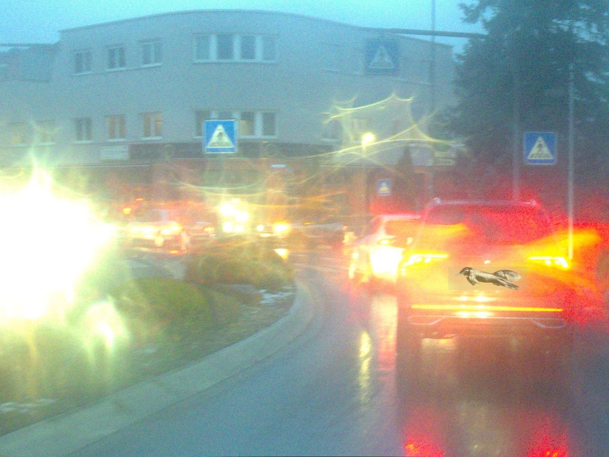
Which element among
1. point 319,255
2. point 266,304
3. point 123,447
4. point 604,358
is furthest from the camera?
point 319,255

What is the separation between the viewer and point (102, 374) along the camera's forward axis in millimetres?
9679

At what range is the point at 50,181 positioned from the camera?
71190mm

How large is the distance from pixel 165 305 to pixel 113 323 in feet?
4.30

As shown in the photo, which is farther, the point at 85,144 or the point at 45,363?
the point at 85,144

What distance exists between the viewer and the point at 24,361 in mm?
9327

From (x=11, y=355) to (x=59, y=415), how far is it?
964 mm

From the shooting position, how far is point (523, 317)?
484 inches

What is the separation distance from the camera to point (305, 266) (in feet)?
79.9

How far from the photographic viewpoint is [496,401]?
1231 centimetres

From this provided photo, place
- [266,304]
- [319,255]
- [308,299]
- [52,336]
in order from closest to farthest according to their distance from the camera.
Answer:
[52,336] < [266,304] < [308,299] < [319,255]

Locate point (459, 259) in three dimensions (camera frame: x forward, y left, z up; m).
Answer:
(12.47, -1.48, -0.29)

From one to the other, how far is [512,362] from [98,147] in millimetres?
55749

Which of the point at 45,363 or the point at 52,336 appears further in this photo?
the point at 52,336

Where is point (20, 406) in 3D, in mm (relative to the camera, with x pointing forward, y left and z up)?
(8824, 1917, -1191)

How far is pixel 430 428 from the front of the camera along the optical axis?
12.5m

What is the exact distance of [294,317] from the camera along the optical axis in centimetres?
1641

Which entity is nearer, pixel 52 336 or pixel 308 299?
pixel 52 336

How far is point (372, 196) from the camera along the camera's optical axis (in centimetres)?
6315

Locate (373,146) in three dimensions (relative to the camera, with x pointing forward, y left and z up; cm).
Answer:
(6716, -359, 417)

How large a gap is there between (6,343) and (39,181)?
62.5 meters

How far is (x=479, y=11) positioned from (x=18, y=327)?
35.0 meters

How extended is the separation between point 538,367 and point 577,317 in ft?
1.97
